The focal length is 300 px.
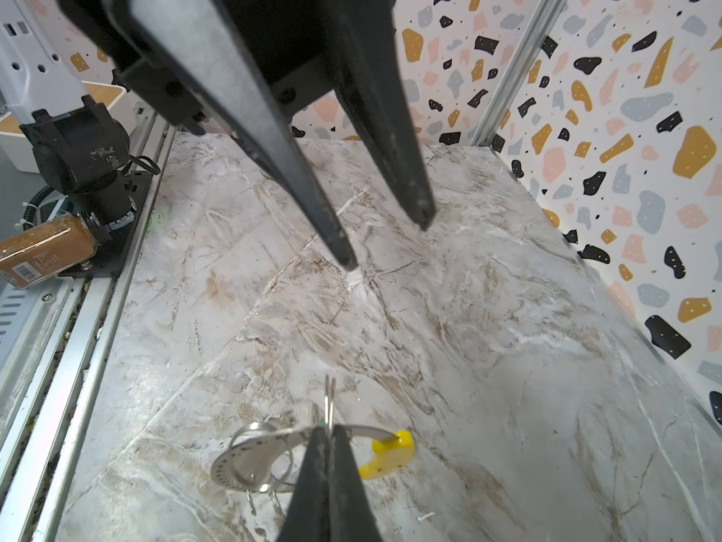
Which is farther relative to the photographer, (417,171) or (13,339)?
(13,339)

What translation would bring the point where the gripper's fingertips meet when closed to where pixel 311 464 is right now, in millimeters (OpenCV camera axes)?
(-1, -4, -19)

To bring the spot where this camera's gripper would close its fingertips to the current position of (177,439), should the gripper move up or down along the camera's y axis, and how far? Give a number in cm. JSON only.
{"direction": "down", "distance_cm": 10.0}

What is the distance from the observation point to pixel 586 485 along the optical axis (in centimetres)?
34.4

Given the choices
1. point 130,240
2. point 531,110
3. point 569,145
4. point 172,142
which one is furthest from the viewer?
point 531,110

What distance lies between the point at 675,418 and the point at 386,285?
1.251ft

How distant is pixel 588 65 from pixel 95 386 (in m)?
0.869

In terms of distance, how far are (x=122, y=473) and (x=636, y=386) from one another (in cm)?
59.6

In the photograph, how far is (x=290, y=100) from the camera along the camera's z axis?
0.118 meters

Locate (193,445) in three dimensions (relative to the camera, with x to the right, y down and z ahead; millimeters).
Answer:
(-159, 155, 273)

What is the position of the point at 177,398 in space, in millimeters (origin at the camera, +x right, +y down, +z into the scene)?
(-189, 122, 292)

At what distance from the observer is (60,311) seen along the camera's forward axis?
310 millimetres

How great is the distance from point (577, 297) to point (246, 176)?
57.7 centimetres

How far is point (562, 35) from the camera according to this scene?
24.80 inches

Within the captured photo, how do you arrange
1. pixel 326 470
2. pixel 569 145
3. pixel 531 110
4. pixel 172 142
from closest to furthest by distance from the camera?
pixel 326 470 < pixel 172 142 < pixel 569 145 < pixel 531 110

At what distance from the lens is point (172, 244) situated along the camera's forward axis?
40.3cm

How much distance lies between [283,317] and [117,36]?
31.7cm

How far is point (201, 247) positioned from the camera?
410mm

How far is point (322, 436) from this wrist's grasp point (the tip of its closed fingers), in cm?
1.0

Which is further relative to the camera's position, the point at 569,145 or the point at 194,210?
the point at 569,145

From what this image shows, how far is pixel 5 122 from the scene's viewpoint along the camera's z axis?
0.386 metres

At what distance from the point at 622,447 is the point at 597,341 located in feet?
0.445

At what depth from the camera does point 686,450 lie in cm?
39.9

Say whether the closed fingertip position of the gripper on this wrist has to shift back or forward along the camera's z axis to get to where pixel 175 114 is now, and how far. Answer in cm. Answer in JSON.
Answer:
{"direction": "forward", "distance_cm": 1.8}

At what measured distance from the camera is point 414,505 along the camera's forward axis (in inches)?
11.50

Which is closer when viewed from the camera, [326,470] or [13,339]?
[326,470]

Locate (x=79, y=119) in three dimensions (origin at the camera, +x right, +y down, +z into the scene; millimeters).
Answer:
(-297, -149, 286)
